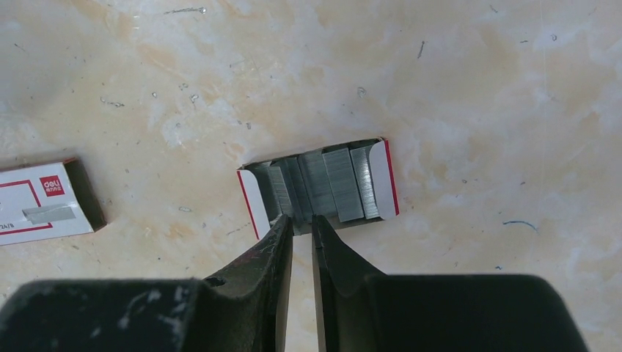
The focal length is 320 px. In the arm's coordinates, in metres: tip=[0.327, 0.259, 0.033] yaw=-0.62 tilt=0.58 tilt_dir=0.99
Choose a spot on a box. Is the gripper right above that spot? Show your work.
Box: at (50, 209)
Where the gripper would land: (303, 213)
Gap right in the image ≈ -0.127 m
Gap up in the image ≈ 0.001 m
Image right, in the arm's axes = (cos(yaw), sin(yaw)) = (cos(-0.62), sin(-0.62)) = (0.814, -0.581)
Image up, in the arm's axes = (-sin(yaw), cos(yaw)) = (0.581, 0.814)
Move = gap right * image right + gap up * image up = -0.127 * (0.814, -0.581) + 0.001 * (0.581, 0.814) = (-0.103, 0.075) m
Goal = tip + move = (0.327, 0.259) + (-0.103, 0.075) = (0.224, 0.334) m
Length of the move = sqrt((-0.103)^2 + 0.075^2) = 0.127 m
Lined up (within 0.02 m)? 0.127 >= 0.02, so no
